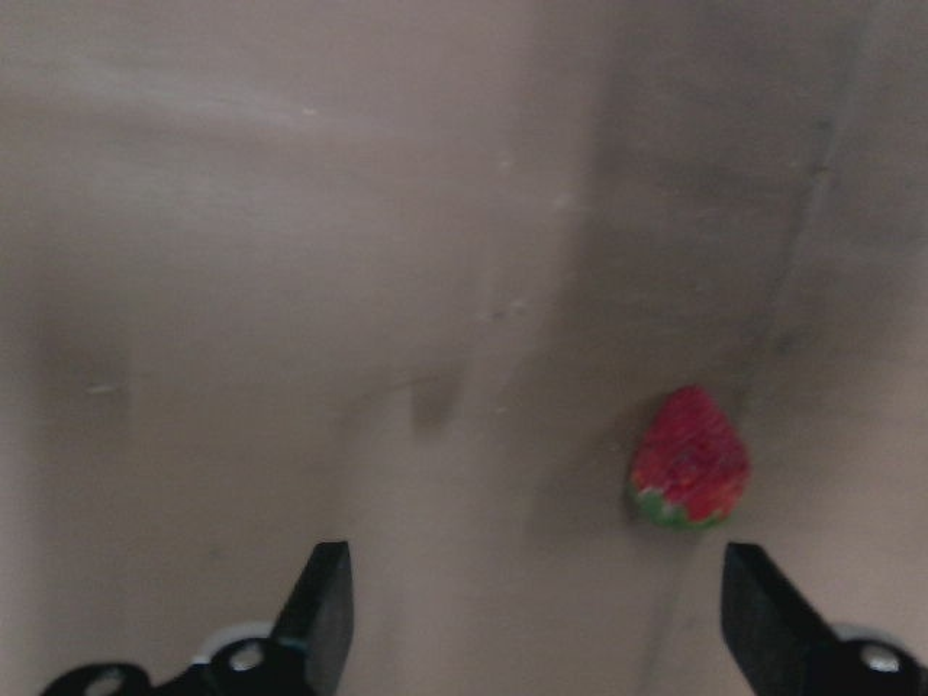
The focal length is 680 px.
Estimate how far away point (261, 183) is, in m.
0.164
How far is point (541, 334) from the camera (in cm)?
18.8
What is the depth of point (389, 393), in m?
0.186
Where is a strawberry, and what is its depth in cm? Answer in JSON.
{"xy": [690, 467], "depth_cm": 19.1}
